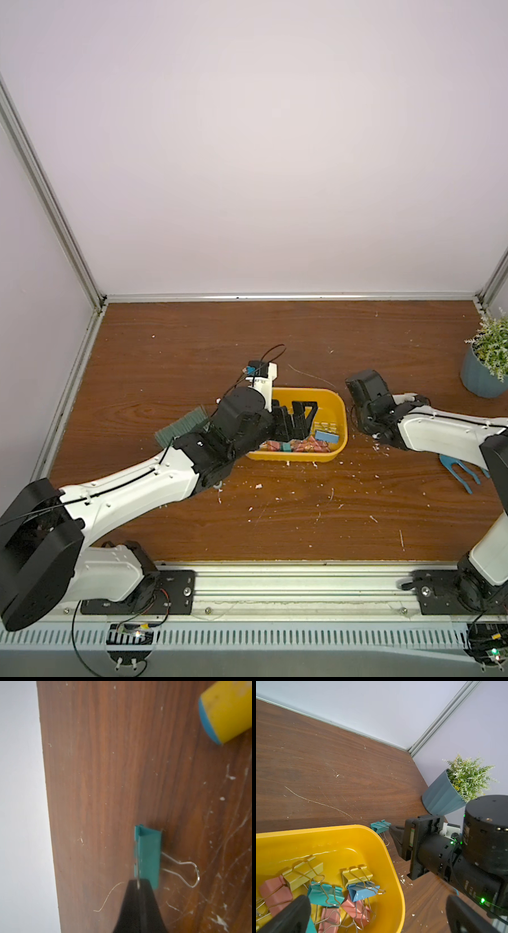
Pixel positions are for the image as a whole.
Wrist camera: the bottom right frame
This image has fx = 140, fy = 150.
[request] Compute the depth of the storage box at <304, 831> in camera coordinates. Answer in a sentence.
[reply] I'd say 183mm.
[request] Report the depth value at pixel <477, 705>. Tell me briefly.
[reply] Estimated at 568mm.
[request] depth of pixel <439, 908>
Answer in a sentence.
[reply] The camera is 337mm from pixel <439, 908>.
[request] hey which is further back, pixel <386, 786> or pixel <420, 845>
Answer in a sentence.
[reply] The farther one is pixel <386, 786>.
